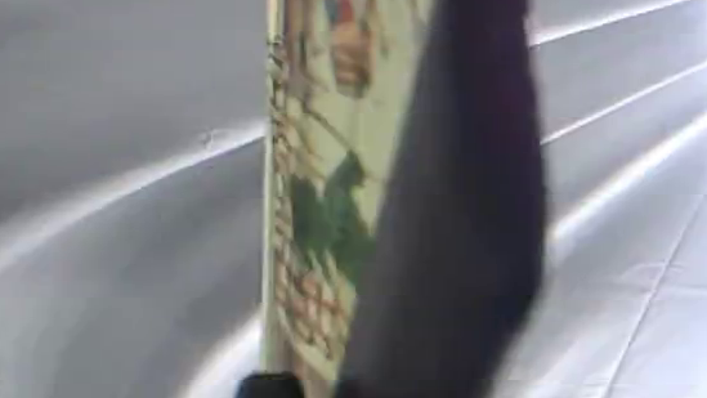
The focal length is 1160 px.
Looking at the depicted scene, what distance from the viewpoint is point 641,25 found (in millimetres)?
1427

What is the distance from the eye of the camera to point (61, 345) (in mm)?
1803

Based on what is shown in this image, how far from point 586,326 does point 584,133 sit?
438 mm

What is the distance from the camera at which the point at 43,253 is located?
1.676m

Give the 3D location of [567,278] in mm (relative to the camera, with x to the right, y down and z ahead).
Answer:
(325, 121, 1776)

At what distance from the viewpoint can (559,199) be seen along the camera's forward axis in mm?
1639

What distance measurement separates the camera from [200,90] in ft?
4.929

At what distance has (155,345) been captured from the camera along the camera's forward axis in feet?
5.949

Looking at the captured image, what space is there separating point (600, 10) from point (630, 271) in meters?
0.511

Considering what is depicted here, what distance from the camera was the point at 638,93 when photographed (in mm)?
1499

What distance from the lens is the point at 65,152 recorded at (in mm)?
1561

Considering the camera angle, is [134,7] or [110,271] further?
[110,271]

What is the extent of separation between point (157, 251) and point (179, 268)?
46 millimetres

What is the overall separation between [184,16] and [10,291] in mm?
554

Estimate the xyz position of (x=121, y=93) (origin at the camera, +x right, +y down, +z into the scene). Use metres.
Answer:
(-0.303, -0.138, 1.504)

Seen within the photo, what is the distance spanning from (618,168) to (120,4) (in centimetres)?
70.3

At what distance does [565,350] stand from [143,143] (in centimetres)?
79.3

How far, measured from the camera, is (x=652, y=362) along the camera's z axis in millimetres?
1946

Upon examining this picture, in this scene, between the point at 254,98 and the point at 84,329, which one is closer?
the point at 254,98

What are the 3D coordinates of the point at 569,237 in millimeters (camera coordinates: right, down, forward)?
(316, 56, 1704)
